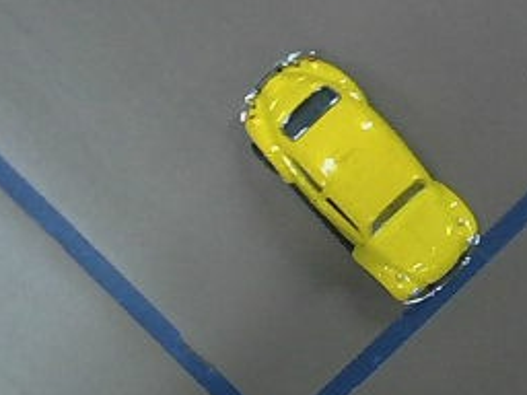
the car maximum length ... 10.7 centimetres
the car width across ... 4.2 centimetres
